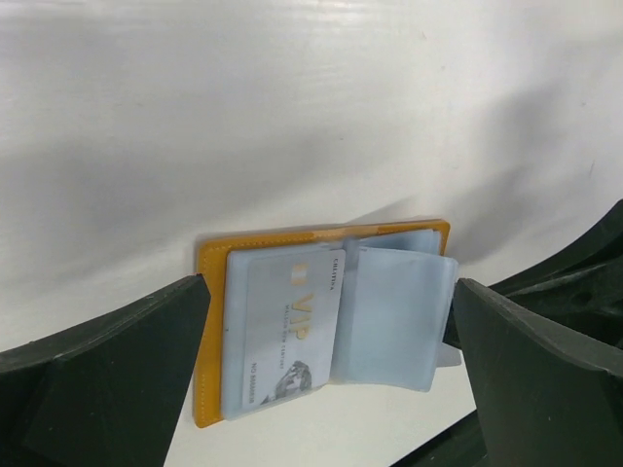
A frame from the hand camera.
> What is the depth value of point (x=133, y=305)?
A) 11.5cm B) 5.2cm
A) 11.5cm
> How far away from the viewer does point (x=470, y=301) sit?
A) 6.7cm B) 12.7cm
B) 12.7cm
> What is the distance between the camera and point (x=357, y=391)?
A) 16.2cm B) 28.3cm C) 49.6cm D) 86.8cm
B) 28.3cm
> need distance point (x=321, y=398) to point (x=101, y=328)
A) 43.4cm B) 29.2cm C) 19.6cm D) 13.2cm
C) 19.6cm
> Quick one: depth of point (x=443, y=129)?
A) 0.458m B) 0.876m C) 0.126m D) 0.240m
D) 0.240m
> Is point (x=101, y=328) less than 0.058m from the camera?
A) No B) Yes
A) No
